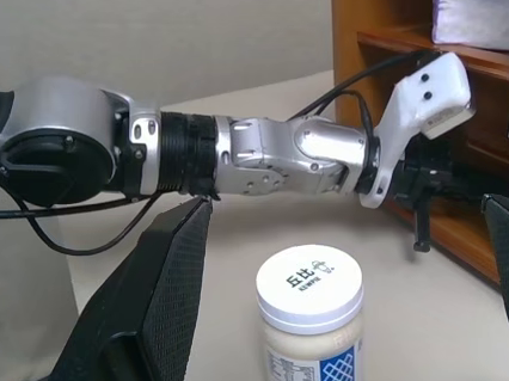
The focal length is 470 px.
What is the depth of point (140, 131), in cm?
30.9
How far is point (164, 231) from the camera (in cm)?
8.7
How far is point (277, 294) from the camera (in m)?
0.241
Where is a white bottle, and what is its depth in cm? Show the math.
Pixel: (308, 283)
Opposite edges: (264, 333), (361, 333)
Size in pixels = 361 - 264 = 97 px
Real size ≈ 5.1 cm
Distance from the camera = focal length × real size / size in pixels = 470 × 5.1 / 97 = 24.7 cm
